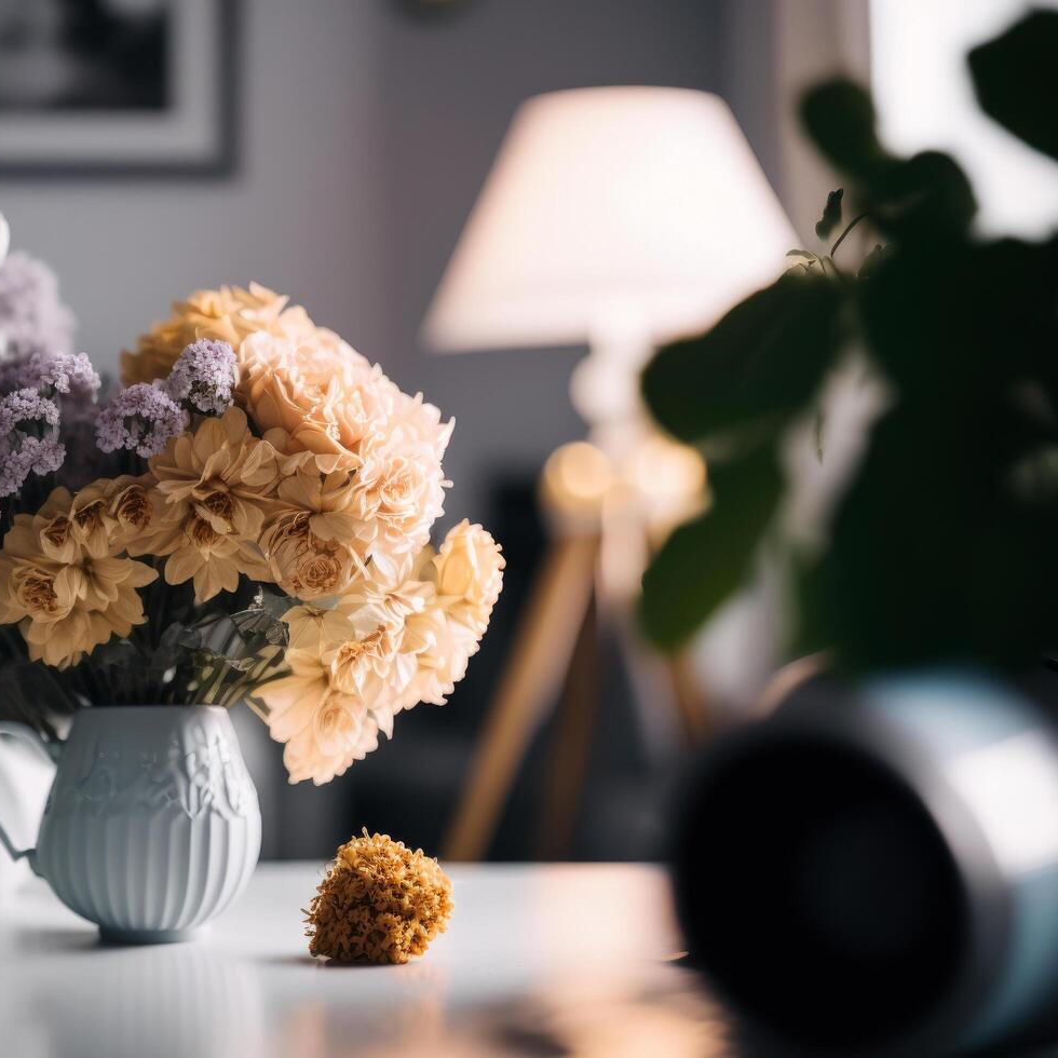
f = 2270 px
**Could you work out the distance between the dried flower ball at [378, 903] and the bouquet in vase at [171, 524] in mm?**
It's about 198mm.

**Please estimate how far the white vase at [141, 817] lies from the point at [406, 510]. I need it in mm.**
It comes to 194mm.

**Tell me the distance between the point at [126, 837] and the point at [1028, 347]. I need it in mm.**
Somewhere around 548mm.

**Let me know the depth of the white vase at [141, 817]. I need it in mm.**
1067mm.

